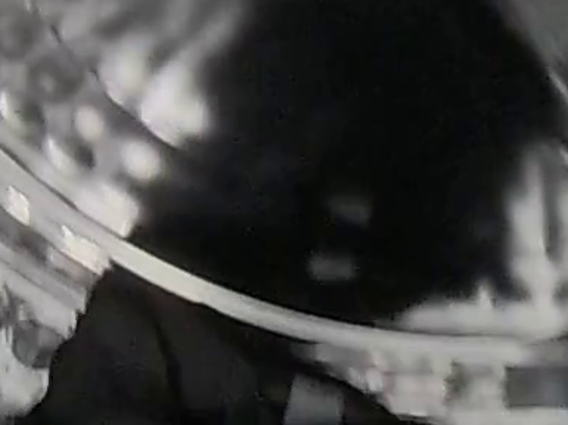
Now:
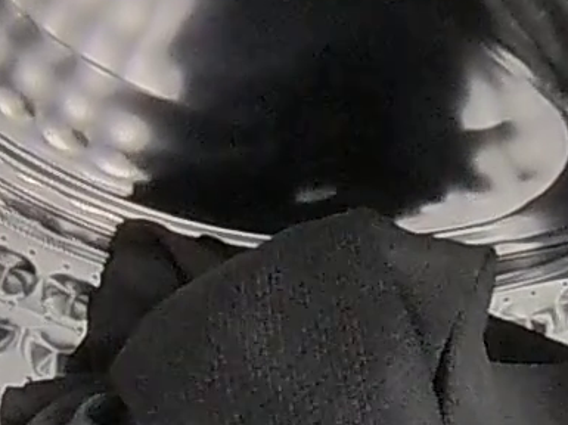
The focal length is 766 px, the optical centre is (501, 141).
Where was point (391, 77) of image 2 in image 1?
[439, 158]
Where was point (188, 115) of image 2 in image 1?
[205, 156]
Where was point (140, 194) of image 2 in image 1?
[138, 235]
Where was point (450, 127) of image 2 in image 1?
[495, 225]
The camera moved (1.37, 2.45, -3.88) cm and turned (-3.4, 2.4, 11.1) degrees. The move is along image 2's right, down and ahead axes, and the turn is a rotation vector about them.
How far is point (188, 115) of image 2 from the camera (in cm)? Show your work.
Same point in image 1: (205, 156)
Lens distortion: too large to triangulate
Depth: about 29.8 cm
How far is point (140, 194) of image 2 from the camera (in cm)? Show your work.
Same point in image 1: (138, 235)
Lens distortion: too large to triangulate
Depth: about 31.3 cm
